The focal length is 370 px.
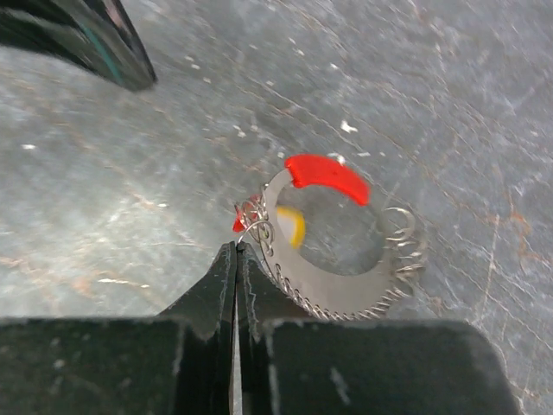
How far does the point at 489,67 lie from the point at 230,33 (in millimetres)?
191

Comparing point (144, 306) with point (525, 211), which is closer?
point (144, 306)

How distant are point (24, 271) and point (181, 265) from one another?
10.9 cm

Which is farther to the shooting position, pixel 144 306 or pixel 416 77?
pixel 416 77

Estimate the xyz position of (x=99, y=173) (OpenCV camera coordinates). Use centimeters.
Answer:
(-12.4, -2.4, 25.2)

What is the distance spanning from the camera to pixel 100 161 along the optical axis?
253 millimetres

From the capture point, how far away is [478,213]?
27.4cm

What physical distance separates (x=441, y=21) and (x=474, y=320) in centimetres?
21.6

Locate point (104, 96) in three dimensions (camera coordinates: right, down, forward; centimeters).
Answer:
(-12.4, -8.0, 25.8)

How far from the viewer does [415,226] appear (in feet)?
0.88

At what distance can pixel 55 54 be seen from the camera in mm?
104

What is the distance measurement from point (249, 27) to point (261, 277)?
228 millimetres

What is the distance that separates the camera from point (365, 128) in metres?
0.27

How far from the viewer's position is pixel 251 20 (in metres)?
0.27

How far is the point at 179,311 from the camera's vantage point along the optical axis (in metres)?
0.08

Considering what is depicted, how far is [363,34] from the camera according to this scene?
281mm

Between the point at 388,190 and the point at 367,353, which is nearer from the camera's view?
the point at 367,353

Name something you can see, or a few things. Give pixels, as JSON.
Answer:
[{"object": "keys", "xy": [295, 226]}, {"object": "keyring", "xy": [326, 290]}]
